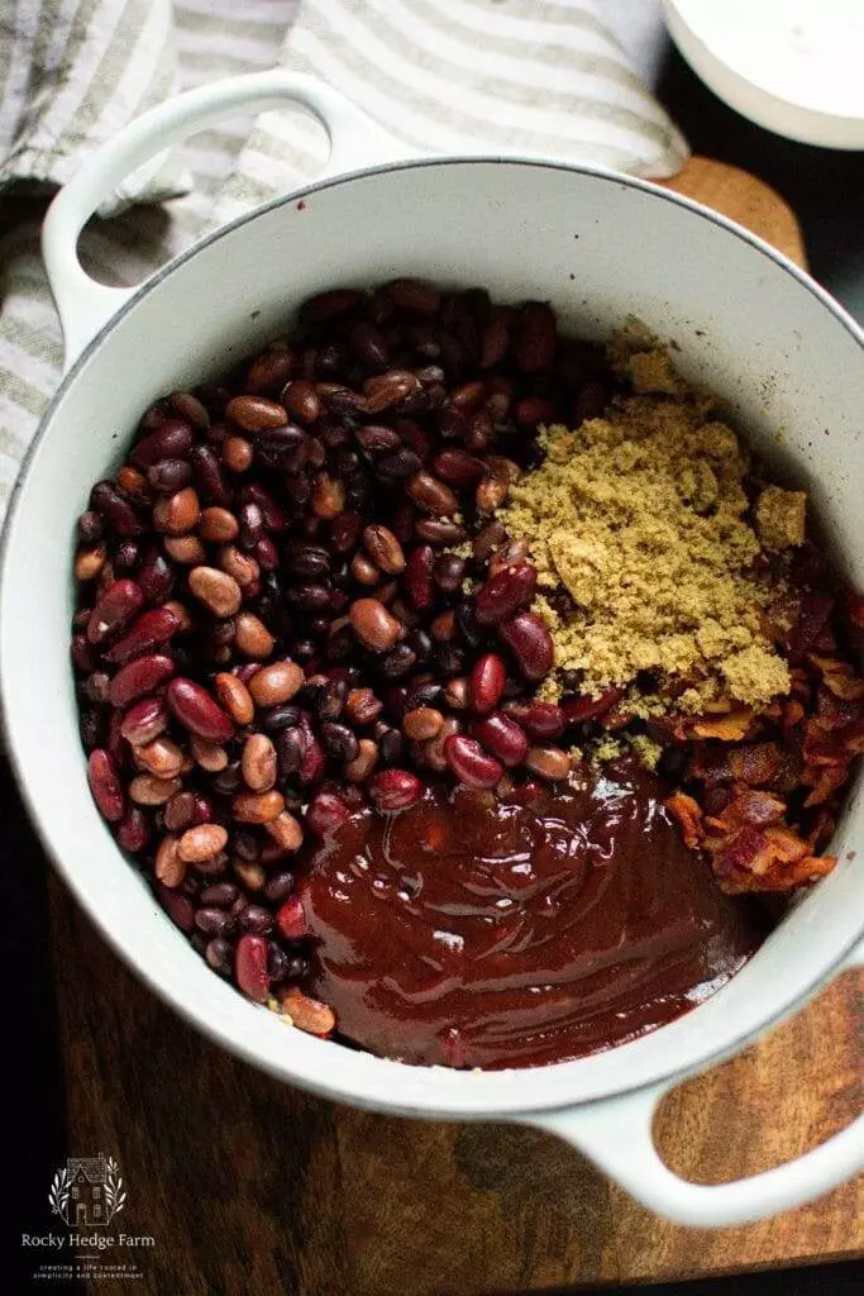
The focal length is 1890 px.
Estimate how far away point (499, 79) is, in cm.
58.8
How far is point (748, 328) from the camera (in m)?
0.525
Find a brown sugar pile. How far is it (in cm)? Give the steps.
Position in the image: (654, 546)
Edges: (629, 360), (703, 704)
Span in the image = sqrt((703 - 629)^2 + (704 - 360)^2) = 352 px
Actual span: about 9.9 cm
Distance from the camera = focal length * actual span / span in the image = 1890 * 9.9 / 352 = 53.2 cm
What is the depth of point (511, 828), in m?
0.526
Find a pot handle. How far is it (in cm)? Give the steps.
Position in the image: (163, 133)
Edges: (44, 261), (332, 87)
Span in the image = sqrt((332 - 44)^2 + (261 - 87)^2) = 336 px
Actual span: about 8.7 cm
Distance from the camera = focal length * actual span / span in the image = 1890 * 8.7 / 336 = 48.9 cm
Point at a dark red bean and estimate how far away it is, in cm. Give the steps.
Position in the image: (146, 635)
Edges: (105, 660), (175, 614)
Span in the image = sqrt((175 - 105)^2 + (660 - 614)^2) = 84 px
Actual span: about 2.2 cm
Distance from the camera = focal length * actual span / span in the image = 1890 * 2.2 / 84 = 49.5 cm
